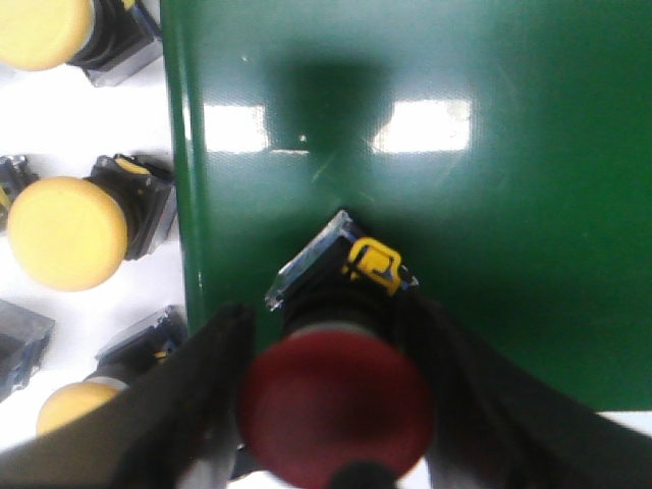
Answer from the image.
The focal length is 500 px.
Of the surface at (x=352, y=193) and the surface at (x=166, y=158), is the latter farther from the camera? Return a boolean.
true
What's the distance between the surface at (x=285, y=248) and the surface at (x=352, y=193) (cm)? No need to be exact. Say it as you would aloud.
three centimetres
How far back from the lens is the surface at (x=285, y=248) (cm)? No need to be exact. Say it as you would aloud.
seventeen centimetres
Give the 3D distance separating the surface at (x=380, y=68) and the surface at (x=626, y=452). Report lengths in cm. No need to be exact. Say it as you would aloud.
twelve centimetres
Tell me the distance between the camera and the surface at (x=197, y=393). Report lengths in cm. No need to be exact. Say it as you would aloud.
eight centimetres
